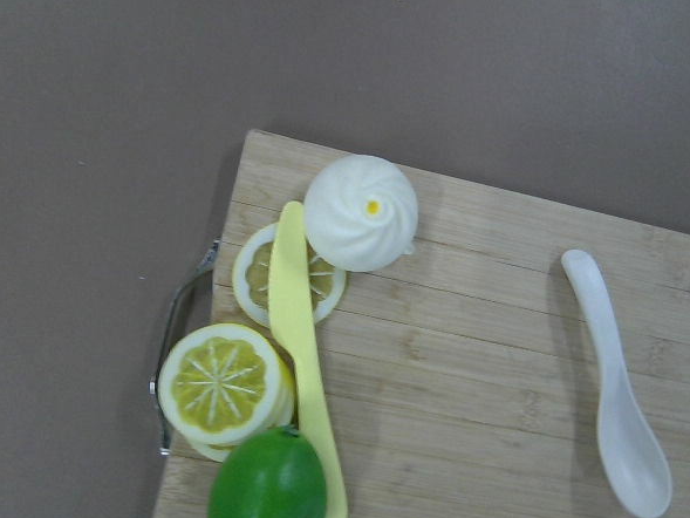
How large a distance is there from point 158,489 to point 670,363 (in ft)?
0.99

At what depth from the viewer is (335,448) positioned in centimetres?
29.3

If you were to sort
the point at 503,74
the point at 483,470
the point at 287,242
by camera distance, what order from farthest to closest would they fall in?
the point at 503,74 → the point at 483,470 → the point at 287,242

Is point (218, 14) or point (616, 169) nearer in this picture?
point (218, 14)

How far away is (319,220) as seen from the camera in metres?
0.27

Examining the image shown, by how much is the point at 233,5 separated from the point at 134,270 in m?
0.16

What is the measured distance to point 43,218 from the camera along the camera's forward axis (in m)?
0.29

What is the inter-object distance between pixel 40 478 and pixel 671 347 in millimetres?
362

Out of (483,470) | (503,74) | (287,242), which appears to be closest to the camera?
(287,242)

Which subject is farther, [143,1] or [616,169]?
[616,169]

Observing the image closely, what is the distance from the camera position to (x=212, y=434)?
0.880 ft

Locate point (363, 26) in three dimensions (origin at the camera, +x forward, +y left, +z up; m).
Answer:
(0.315, -0.011, 0.135)

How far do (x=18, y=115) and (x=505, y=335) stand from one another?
29.1 cm

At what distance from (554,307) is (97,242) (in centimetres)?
25.7

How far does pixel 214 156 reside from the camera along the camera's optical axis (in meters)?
0.30

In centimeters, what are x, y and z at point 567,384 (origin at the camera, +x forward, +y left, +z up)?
(31.4, -12.9, -7.3)

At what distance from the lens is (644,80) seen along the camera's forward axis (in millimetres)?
337

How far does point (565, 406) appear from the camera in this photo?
0.31 metres

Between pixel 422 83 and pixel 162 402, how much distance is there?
0.22m

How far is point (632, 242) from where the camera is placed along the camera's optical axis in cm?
32.1

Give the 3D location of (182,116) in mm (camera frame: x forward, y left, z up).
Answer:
(301, 89, 78)

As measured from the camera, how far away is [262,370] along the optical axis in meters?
0.27

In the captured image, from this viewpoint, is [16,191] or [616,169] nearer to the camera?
[16,191]
